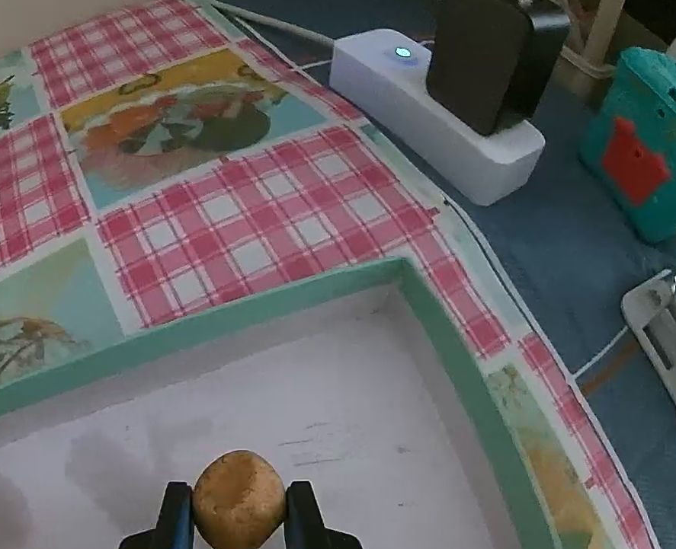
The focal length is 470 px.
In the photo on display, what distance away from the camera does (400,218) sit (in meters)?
0.190

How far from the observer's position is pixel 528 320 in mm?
179

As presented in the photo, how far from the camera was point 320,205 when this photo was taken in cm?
18.7

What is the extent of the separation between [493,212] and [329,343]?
10.8 cm

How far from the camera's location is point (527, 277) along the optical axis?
19.2cm

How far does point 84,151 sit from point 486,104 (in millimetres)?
186

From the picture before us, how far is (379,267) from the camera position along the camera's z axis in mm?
160

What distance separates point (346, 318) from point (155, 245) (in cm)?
7.7

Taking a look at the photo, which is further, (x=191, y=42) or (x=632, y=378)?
(x=191, y=42)

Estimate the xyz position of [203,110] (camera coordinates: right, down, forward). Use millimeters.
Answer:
(-64, -87, 224)

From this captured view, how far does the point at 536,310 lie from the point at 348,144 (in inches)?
4.22

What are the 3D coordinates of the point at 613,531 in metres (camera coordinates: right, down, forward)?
(0.111, 0.085, 0.135)

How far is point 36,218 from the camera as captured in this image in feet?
0.568

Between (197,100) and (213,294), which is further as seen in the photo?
(197,100)

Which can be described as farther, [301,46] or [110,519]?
[301,46]

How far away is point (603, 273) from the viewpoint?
202 millimetres

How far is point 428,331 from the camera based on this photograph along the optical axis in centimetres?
16.1
